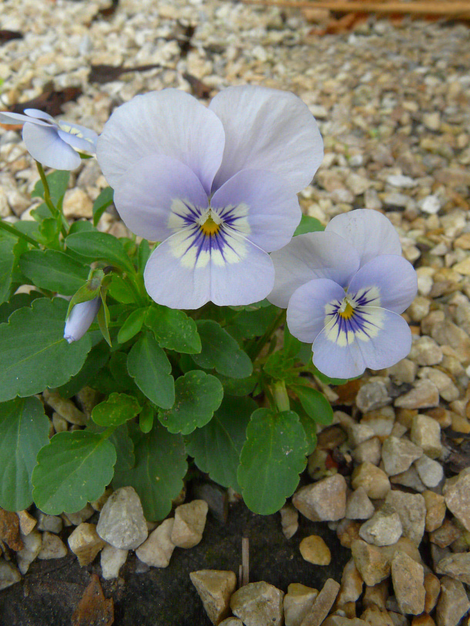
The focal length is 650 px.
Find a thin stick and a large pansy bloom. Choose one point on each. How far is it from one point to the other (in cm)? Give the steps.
Thin stick: pixel (245, 560), depth: about 18.4 cm
Large pansy bloom: pixel (210, 188), depth: about 14.1 cm
Offset across the image: about 9.8 cm
Depth offset = 18.4 - 14.1 = 4.3 cm
Straight-line distance = sqrt(offset across the image^2 + depth offset^2) = sqrt(9.8^2 + 4.3^2) = 10.7 cm
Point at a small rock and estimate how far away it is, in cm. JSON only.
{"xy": [123, 519], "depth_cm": 17.9}
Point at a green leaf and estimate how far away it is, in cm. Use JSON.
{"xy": [271, 460], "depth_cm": 17.5}
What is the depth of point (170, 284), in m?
0.14
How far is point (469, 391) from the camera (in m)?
0.22
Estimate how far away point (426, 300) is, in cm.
24.8
